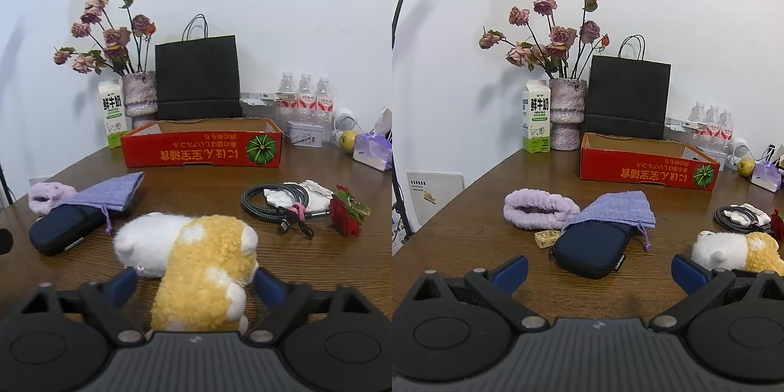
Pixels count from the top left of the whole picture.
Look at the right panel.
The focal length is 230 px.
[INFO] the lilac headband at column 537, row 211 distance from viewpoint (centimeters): 29.8
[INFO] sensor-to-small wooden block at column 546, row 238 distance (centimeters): 26.9
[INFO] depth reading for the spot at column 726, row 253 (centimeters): 20.2
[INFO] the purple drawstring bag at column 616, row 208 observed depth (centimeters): 30.2
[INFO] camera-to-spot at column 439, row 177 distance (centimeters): 92.3
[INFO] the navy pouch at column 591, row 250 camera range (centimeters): 23.2
